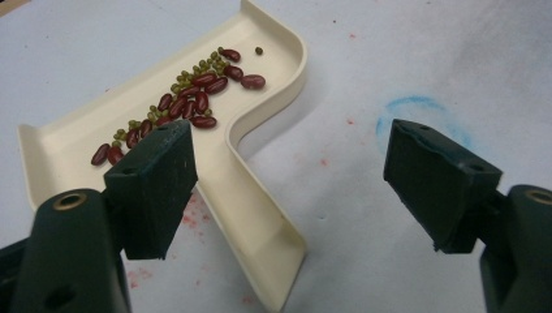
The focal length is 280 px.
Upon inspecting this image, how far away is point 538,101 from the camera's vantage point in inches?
5.80

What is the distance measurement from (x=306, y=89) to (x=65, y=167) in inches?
6.30

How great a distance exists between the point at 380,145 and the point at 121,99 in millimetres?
176

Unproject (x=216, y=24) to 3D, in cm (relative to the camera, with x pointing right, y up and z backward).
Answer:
(-4.8, 10.7, -22.7)

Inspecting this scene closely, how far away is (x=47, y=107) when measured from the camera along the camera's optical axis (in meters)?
0.209

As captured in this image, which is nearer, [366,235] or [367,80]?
[366,235]

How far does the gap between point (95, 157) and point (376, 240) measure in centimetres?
16.6

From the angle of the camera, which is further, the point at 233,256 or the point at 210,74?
the point at 210,74

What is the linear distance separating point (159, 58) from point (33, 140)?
0.335ft

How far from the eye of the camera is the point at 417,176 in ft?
0.289

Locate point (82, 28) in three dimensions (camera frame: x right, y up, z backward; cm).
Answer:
(-17.8, 11.8, -25.8)

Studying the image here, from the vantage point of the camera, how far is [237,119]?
0.505ft

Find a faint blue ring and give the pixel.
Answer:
[418,114]

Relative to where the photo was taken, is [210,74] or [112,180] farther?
[210,74]

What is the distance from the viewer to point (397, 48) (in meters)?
0.181

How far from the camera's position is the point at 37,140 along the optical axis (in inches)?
7.51

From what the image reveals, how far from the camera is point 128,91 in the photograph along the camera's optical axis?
0.203 m

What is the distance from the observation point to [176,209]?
0.089m
